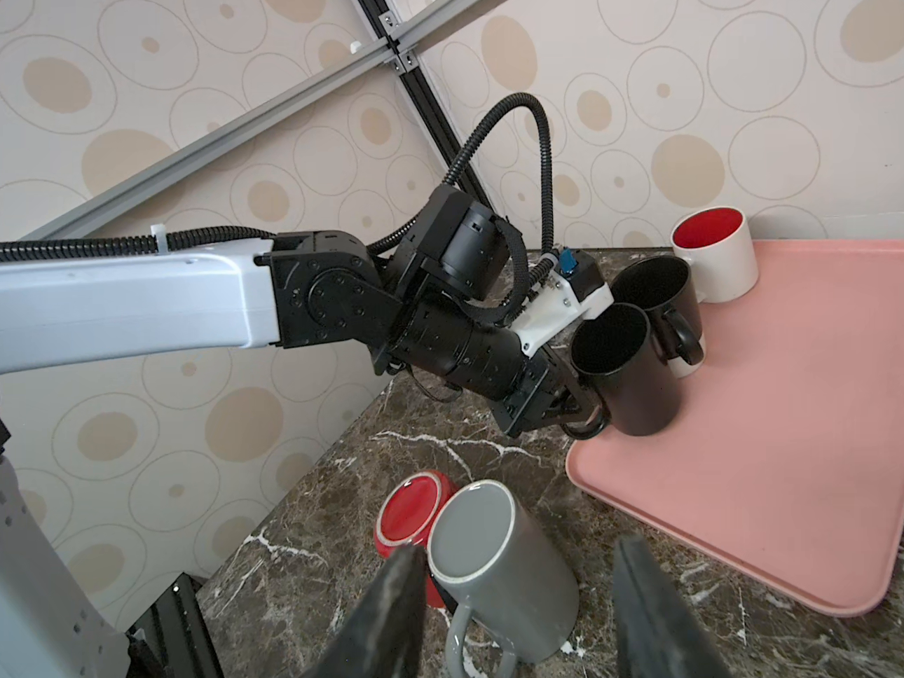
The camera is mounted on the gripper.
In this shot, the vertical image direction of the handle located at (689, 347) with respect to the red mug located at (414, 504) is up.
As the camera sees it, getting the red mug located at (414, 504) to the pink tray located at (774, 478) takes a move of 12.0 inches right, 1.5 inches up and 1.8 inches back.
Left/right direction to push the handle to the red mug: left.
